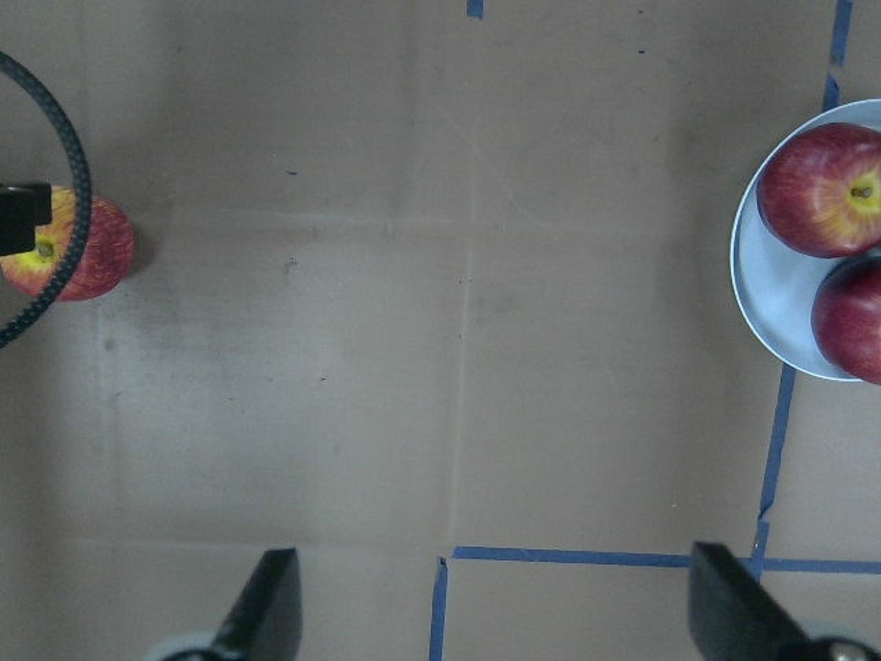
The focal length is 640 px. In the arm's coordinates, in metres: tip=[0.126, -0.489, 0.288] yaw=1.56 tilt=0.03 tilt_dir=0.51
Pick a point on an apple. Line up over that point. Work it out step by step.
Apple: pixel (821, 179)
Where the gripper would land: (457, 362)
Offset right in the picture ≈ 0.204 m
Offset up in the picture ≈ 0.111 m
Picture right, in the arm's axes = (cos(yaw), sin(yaw)) = (cos(1.56), sin(1.56)) = (0.011, 1.000)
Picture up, in the arm's axes = (-sin(yaw), cos(yaw)) = (-1.000, 0.011)
Move = offset right × picture right + offset up × picture up = 0.204 × (0.011, 1.000) + 0.111 × (-1.000, 0.011) = (-0.109, 0.205) m
Goal = tip + move = (0.126, -0.489) + (-0.109, 0.205) = (0.017, -0.284) m
Length of the move = √((-0.109)² + 0.205²) = 0.232 m
Lined up before moving (within 0.02 m)? 0.232 ≥ 0.02, so no
